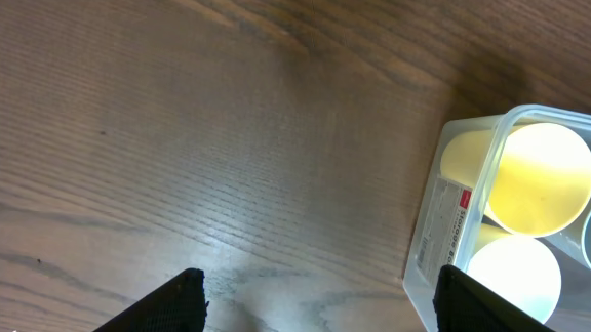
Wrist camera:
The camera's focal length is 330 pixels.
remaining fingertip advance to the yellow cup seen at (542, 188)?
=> 0.137 meters.
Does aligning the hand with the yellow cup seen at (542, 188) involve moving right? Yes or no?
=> Yes.
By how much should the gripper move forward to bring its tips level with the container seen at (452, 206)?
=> 0.129 meters.
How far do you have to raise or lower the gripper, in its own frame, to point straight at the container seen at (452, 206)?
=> Down: 0.057 meters.
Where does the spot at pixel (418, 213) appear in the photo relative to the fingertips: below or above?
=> Above.
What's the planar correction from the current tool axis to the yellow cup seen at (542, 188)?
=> Right: 0.165 meters / down: 0.047 meters.
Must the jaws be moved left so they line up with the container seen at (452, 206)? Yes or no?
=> No.
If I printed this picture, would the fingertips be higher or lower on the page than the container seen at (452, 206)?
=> Lower.
